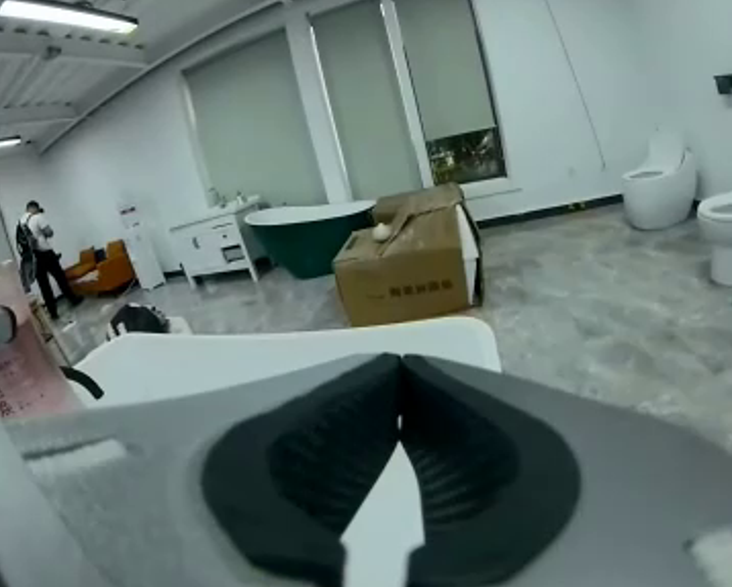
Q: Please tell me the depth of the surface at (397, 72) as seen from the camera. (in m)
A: ~2.424 meters
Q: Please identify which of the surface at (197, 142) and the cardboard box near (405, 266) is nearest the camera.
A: The cardboard box near (405, 266)
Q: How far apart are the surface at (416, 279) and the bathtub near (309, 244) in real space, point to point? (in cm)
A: ~131.6 centimeters
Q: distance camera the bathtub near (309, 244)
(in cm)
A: ~271.1 centimeters
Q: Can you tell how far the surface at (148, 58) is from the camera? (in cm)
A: ~261.3 centimeters
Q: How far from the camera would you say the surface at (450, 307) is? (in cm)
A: ~177.1 centimeters
